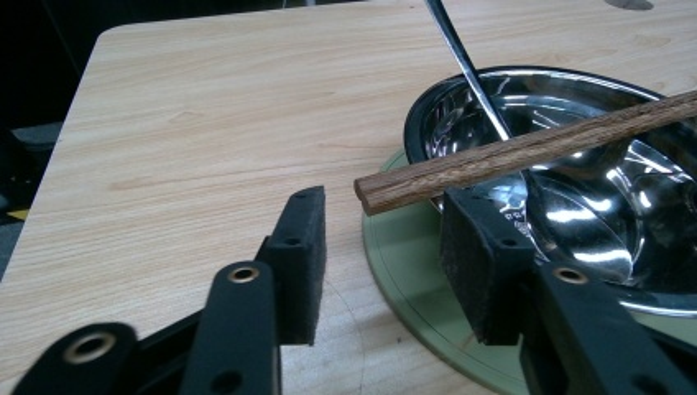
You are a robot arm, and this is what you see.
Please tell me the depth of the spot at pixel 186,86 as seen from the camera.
26.4 cm.
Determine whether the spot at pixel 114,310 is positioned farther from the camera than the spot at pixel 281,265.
Yes.
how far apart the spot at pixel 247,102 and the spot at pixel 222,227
11.2 cm.
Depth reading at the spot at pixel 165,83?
26.7 cm.
